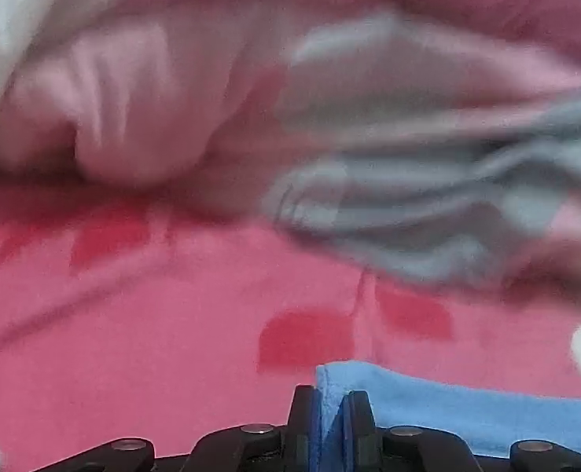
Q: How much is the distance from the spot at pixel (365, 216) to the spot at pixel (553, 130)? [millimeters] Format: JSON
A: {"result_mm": 122}
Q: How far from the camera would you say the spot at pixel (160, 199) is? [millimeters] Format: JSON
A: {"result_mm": 299}
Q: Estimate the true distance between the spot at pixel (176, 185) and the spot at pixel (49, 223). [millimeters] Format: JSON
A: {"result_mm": 69}
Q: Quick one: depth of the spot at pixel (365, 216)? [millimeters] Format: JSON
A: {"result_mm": 307}
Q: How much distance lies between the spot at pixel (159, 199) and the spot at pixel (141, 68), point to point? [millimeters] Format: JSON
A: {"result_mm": 79}
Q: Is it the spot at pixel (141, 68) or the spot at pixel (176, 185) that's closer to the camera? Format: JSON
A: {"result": "spot at pixel (141, 68)"}
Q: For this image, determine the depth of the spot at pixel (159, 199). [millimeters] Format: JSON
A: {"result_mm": 298}
